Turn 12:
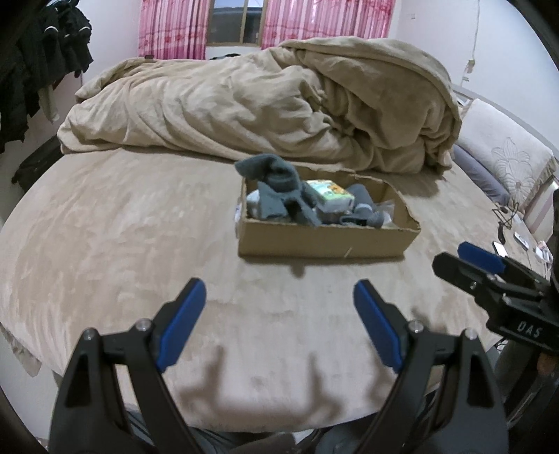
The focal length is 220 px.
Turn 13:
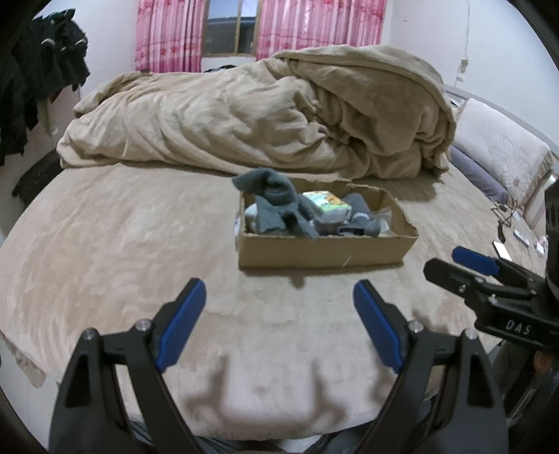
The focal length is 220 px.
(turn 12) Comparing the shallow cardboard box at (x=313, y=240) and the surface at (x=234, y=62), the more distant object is the surface at (x=234, y=62).
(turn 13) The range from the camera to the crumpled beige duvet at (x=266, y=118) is 38.2 cm.
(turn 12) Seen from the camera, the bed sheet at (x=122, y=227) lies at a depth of 26.2 cm.
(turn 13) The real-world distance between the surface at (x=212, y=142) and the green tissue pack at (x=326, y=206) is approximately 29.1 cm.
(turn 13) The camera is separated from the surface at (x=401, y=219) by 31.1 cm.
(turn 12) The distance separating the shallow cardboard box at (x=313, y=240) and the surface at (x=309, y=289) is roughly 5.9 cm.
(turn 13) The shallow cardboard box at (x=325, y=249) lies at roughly 25.3 cm from the camera.
